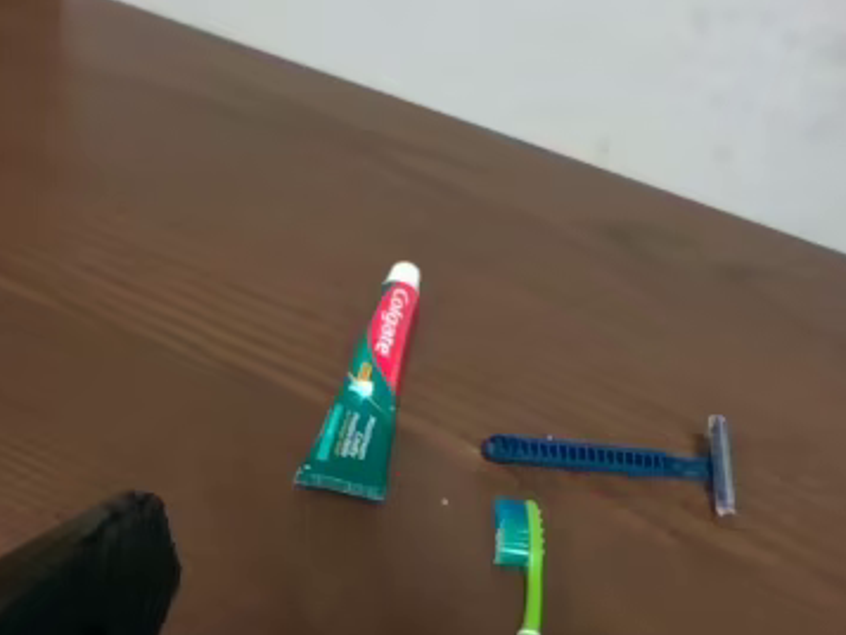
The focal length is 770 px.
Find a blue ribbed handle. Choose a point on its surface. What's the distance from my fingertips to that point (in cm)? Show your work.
Where the fingertips would meet: at (512, 528), depth ≈ 9.5 cm
Blue ribbed handle: at (579, 456), depth ≈ 34.0 cm
Forward = object depth - fingertip depth = 34.0 - 9.5 = 24.5 cm
Right of the fingertips ≈ 2.7 cm
Down from the fingertips ≈ 5.5 cm
Straight-line distance = √(forward² + right² + down²) = √(24.5² + 2.7² + 5.5²) = 25.3 cm
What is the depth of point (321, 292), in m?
0.399
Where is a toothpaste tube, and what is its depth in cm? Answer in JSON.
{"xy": [342, 467], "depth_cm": 29.6}
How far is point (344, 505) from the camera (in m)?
0.292
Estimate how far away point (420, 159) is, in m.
0.556
